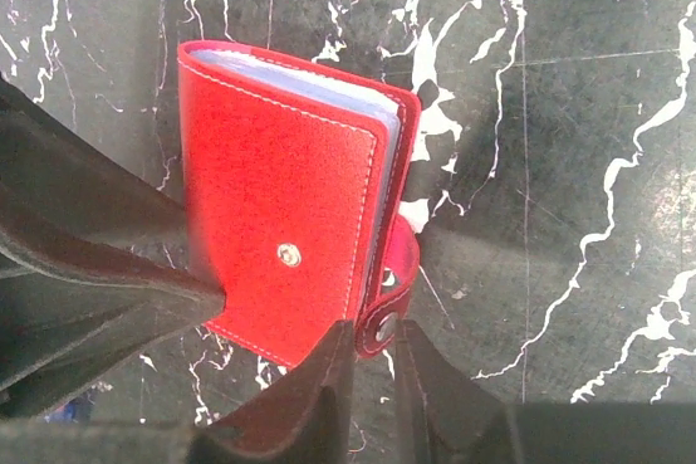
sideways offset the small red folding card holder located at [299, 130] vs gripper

left: 0.014 metres

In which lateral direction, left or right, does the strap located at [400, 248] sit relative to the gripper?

right

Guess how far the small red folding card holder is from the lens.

around 0.149 metres

